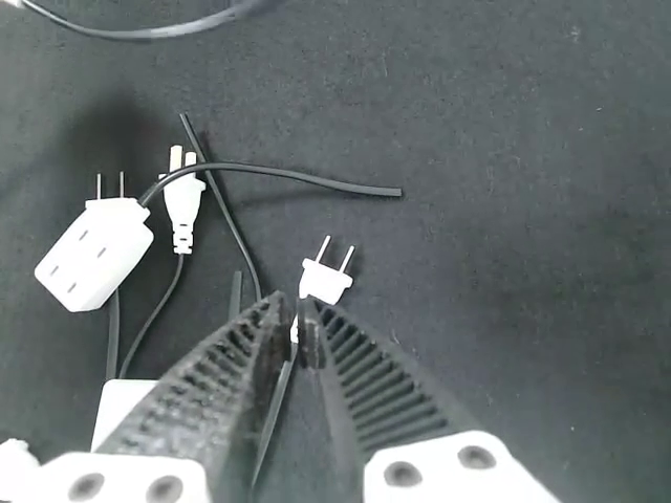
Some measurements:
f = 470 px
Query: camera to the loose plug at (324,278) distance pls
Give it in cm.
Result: Somewhere near 21.9 cm.
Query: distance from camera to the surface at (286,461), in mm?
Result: I'd say 210 mm.
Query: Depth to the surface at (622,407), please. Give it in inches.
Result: It's 8.0 in away.
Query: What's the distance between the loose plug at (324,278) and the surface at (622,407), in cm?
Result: roughly 13.8 cm
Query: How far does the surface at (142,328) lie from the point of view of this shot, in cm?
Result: The camera is 23.2 cm from the surface at (142,328).
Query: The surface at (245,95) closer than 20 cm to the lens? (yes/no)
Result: No
